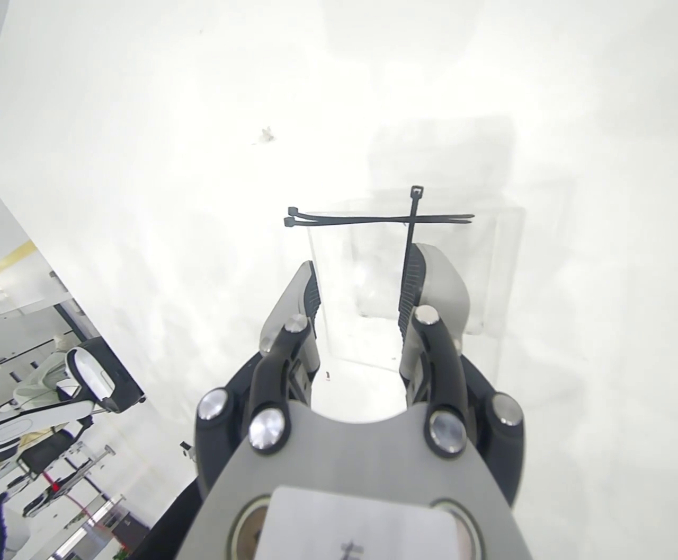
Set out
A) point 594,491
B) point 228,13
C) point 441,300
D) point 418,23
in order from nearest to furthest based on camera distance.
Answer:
point 441,300
point 418,23
point 228,13
point 594,491

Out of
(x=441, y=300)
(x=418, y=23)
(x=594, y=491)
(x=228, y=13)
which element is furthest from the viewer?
(x=594, y=491)

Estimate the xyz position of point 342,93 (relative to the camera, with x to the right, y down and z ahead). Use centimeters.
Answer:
(-0.9, -9.1, 12.7)

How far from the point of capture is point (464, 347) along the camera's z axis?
15.5cm

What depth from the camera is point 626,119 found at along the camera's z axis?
9.1 centimetres

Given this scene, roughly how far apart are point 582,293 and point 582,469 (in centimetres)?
13.3

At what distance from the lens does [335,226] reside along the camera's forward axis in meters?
0.16

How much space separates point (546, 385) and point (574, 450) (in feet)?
0.18

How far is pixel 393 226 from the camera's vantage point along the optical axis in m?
0.14

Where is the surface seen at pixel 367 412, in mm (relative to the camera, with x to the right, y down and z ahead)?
(8, 139, 218)

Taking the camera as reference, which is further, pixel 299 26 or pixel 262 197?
pixel 262 197

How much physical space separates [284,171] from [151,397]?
551mm

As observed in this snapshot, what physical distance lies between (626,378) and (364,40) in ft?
0.72

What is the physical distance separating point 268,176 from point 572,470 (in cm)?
28.9

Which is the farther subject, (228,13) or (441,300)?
(228,13)

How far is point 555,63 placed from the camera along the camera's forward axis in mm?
93

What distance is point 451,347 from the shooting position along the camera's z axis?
0.07 m

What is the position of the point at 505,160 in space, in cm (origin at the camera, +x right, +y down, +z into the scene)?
(6.9, -4.8, 11.1)

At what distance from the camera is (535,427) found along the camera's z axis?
0.516ft

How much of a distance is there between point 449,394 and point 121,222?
0.36 meters

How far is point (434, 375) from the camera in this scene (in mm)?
68

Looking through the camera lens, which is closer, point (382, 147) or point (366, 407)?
point (382, 147)

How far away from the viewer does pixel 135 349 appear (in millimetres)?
386
